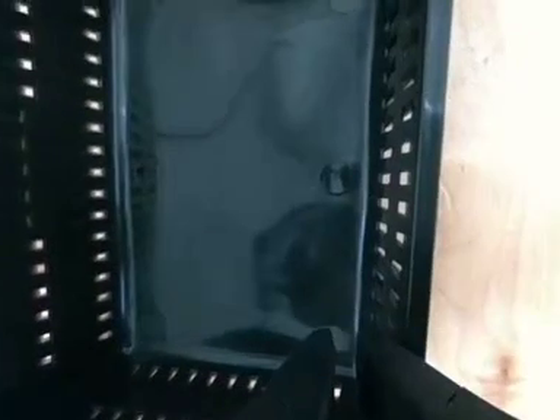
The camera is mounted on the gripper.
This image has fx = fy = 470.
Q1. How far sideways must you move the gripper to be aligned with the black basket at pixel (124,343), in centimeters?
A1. 7.5 centimeters left to line up with the black basket at pixel (124,343).

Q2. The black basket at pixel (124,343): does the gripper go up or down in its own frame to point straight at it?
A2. To aim directly at the black basket at pixel (124,343), the end effector must shift, in its own frame, down.

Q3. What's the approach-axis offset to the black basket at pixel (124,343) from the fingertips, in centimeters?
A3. It's 5.8 centimeters.

